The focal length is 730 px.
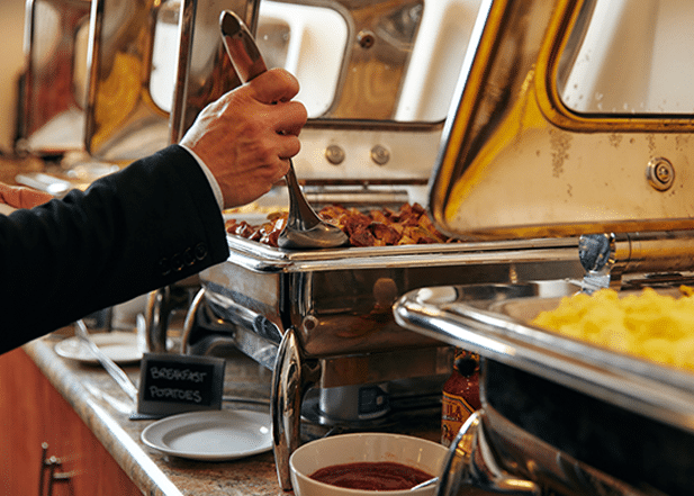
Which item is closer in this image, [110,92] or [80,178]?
[110,92]

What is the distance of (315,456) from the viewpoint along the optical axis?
34.8 inches

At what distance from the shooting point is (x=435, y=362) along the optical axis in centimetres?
110

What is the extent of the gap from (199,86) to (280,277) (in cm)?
54

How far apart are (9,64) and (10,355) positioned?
2656 millimetres

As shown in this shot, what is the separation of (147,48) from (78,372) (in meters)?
1.13

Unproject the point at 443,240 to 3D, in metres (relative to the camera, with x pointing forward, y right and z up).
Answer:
(1.14, 0.15, 0.01)

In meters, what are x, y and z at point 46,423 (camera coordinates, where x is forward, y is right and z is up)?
(1.78, -0.73, -0.43)

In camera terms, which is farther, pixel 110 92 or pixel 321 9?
pixel 110 92

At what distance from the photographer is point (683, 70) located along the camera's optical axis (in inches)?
33.1

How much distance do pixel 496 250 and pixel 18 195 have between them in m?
0.68

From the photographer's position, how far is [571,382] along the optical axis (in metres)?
0.40

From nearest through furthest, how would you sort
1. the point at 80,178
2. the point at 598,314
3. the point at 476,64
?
the point at 598,314, the point at 476,64, the point at 80,178

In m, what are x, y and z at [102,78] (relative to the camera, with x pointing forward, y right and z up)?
(2.26, -0.75, 0.53)

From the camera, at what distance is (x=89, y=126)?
7.50ft

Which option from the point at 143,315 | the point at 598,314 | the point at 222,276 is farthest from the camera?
the point at 143,315

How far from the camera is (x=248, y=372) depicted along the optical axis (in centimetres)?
164

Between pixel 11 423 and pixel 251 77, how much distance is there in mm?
1609

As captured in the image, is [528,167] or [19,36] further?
[19,36]

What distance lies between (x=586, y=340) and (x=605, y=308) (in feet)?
0.19

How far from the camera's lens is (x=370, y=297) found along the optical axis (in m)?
0.96

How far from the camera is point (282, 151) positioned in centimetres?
94

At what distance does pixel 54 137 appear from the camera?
4.05 m
